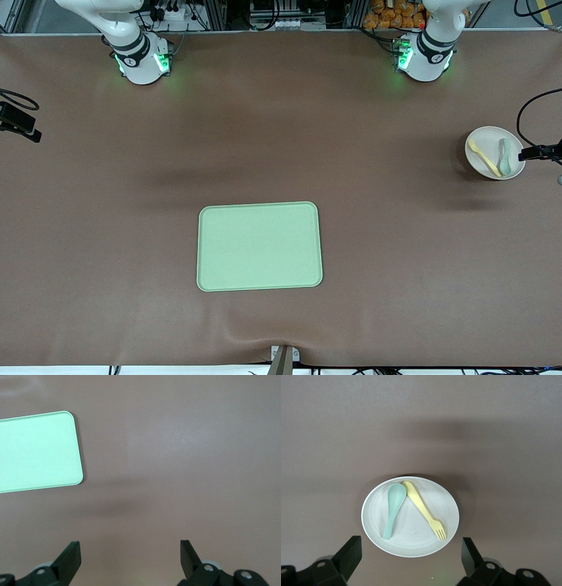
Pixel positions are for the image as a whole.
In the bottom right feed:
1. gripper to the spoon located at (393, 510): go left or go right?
left
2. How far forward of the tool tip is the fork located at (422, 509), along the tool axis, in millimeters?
~191 mm
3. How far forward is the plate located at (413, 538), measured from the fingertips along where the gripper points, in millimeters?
~224 mm
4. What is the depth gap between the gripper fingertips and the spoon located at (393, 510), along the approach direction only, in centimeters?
~18.6 cm
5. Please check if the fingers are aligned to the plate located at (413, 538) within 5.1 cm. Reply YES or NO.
NO
